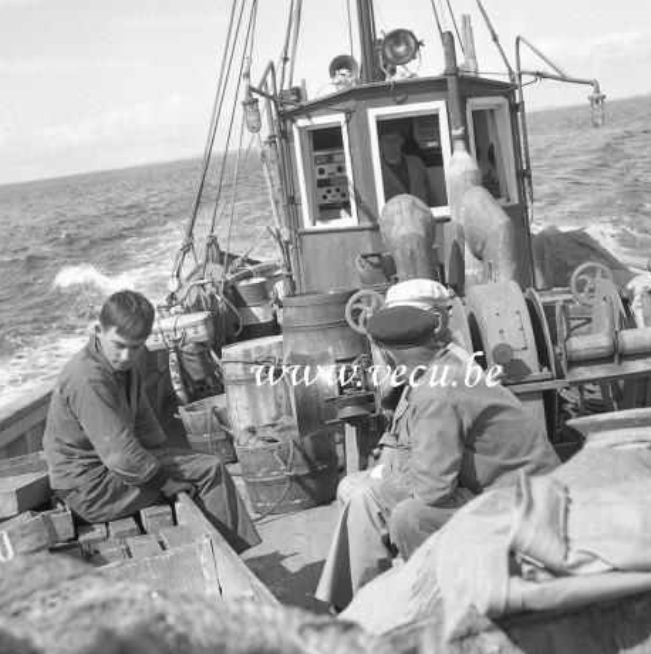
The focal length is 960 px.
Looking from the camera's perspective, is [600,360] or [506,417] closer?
[506,417]

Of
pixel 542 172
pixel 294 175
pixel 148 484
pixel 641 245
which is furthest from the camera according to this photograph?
pixel 542 172

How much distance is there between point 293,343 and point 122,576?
4258 mm

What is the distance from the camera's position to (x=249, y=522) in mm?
4765

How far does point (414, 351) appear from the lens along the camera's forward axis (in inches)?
153

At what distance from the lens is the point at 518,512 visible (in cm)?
223

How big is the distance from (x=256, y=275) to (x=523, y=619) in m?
10.9

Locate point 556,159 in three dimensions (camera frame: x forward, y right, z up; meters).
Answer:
(47.70, 11.63, 8.41)

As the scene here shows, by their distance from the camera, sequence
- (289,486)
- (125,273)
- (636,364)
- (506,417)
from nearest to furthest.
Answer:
(506,417) < (636,364) < (289,486) < (125,273)

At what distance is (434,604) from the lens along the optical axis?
2357 mm

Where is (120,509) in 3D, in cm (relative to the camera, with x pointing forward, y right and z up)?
(450, -95, -85)

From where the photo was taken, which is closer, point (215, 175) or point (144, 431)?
point (144, 431)

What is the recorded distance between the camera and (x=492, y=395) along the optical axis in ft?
11.9

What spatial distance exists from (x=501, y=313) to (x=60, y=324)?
18568 mm

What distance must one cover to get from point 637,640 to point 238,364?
18.3 feet

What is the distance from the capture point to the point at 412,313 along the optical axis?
3.88 m

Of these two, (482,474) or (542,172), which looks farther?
(542,172)

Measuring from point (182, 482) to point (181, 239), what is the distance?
2541cm

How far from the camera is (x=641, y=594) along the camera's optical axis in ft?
7.44

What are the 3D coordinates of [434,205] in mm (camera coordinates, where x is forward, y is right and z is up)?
(11173, 1276, 1427)

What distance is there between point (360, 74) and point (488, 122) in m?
1.70

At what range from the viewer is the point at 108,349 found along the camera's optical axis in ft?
14.3

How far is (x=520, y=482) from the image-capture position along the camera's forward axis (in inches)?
91.1
